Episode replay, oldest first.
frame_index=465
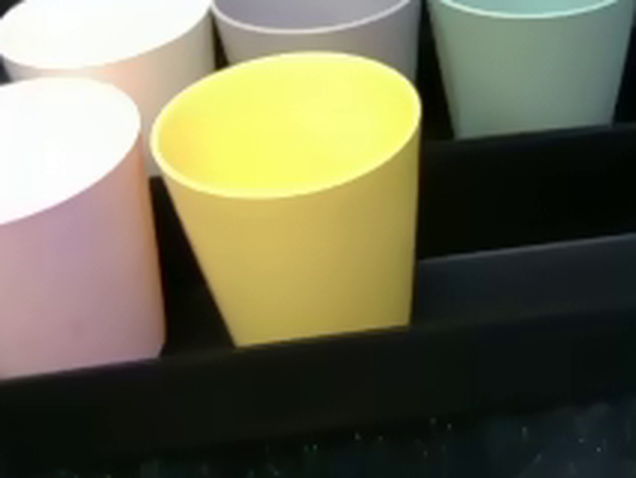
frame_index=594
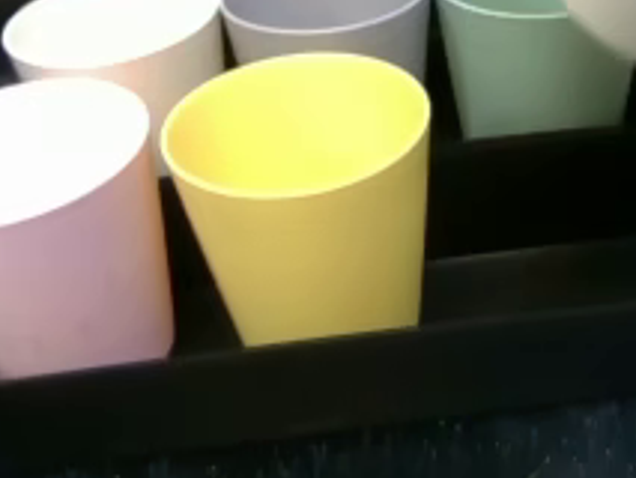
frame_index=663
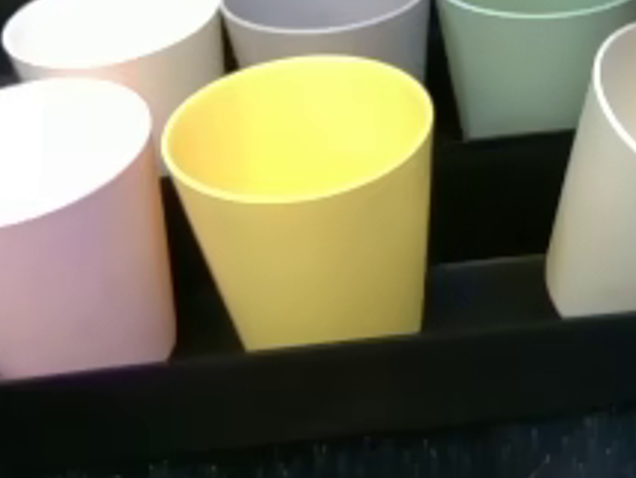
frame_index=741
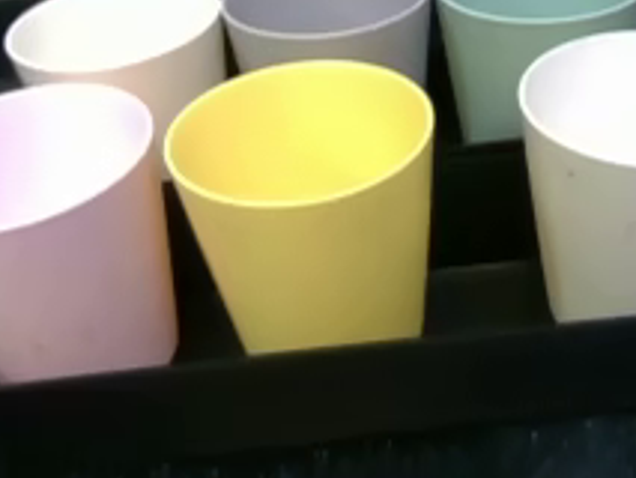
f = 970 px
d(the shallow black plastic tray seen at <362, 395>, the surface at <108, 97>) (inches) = 4.9
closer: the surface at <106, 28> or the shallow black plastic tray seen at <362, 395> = shallow black plastic tray seen at <362, 395>
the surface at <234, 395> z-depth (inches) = 11.3
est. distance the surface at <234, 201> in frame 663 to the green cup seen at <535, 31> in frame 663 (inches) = 5.7
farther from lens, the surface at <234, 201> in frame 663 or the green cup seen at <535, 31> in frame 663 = green cup seen at <535, 31> in frame 663
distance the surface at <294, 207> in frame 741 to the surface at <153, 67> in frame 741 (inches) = 4.5
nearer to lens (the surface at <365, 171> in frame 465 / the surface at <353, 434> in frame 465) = surface at <365, 171> in frame 465
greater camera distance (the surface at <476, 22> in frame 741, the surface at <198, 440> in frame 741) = surface at <476, 22> in frame 741
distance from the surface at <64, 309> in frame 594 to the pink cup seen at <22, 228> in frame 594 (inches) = 1.3
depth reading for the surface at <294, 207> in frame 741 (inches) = 10.1
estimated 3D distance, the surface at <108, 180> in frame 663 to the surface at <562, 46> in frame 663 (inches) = 6.7
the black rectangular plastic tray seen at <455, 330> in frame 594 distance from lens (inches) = 10.7
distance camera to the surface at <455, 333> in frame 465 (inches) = 10.8
